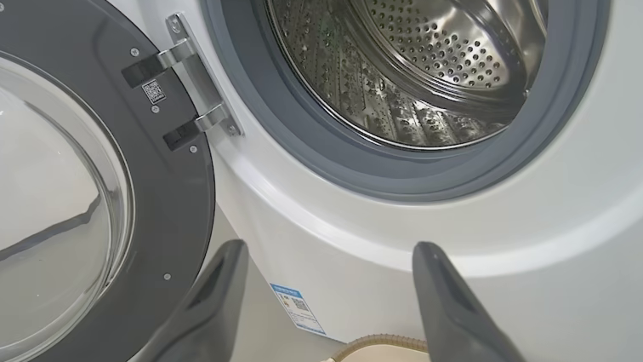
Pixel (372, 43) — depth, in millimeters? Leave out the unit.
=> 738
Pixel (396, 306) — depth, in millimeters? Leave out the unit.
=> 494
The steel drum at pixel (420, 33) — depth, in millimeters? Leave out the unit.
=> 692
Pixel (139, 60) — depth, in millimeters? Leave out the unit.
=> 426
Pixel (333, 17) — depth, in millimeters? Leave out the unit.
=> 724
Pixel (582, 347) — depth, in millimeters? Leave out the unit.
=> 371
